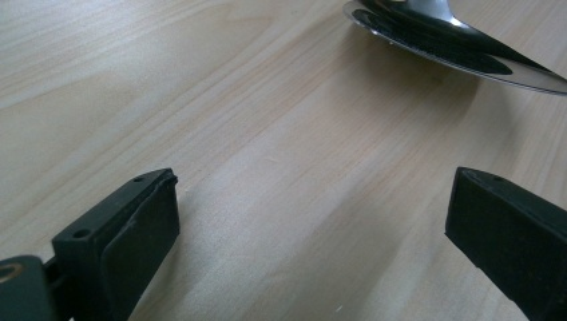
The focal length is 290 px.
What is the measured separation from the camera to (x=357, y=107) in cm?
14.2

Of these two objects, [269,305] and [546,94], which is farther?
[546,94]

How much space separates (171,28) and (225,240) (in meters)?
0.110

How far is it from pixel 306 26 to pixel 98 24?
0.348 feet

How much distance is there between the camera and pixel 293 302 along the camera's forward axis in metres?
0.101

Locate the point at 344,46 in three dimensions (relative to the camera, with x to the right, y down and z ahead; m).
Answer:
(0.033, -0.063, 0.159)

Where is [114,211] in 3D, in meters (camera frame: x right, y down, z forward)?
(-0.038, 0.012, 0.065)

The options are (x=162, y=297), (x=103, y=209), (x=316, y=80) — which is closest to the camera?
(x=103, y=209)

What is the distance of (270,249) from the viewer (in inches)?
4.24

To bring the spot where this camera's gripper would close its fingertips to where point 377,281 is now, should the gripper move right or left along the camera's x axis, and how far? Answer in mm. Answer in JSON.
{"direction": "right", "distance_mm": 26}

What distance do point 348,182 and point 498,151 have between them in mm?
82

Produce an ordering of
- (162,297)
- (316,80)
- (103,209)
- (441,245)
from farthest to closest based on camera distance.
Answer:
(316,80), (441,245), (162,297), (103,209)

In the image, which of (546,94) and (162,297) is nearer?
(162,297)

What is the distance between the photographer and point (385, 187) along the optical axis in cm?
12.5

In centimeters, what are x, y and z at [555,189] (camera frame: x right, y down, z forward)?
(12.9, 1.4, 13.7)

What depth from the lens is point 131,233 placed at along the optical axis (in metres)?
0.066

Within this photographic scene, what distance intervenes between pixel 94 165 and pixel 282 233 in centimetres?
7.7

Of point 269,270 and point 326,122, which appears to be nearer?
point 269,270

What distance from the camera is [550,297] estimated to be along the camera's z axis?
0.061 meters

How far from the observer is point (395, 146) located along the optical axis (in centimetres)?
13.5

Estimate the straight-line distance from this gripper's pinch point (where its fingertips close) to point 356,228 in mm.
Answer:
28

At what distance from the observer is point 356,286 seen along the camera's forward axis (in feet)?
0.349

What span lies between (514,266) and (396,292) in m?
0.047

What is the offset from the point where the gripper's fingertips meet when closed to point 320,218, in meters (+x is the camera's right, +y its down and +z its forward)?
(0.005, 0.016, 0.002)

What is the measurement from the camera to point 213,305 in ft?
0.319

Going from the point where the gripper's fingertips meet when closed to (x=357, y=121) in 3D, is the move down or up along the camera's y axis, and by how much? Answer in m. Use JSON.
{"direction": "up", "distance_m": 0.026}

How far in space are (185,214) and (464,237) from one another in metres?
0.093
